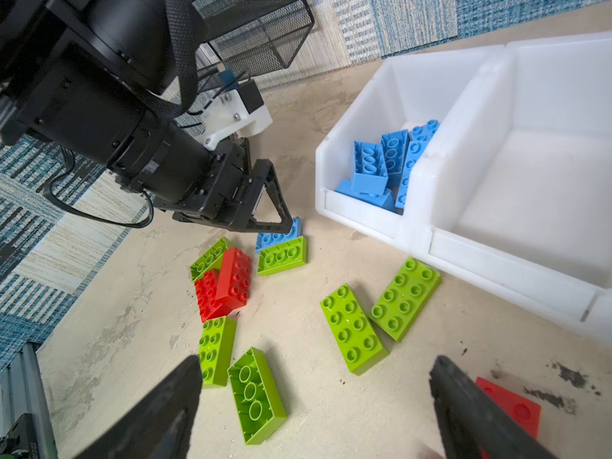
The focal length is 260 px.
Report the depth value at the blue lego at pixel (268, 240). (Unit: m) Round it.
0.34
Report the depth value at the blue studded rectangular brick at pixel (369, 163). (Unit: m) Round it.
0.27
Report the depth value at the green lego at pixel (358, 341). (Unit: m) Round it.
0.21
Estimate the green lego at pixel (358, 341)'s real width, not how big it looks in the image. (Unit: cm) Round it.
3
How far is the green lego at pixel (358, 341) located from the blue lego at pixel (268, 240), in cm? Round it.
17
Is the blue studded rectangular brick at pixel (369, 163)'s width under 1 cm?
No
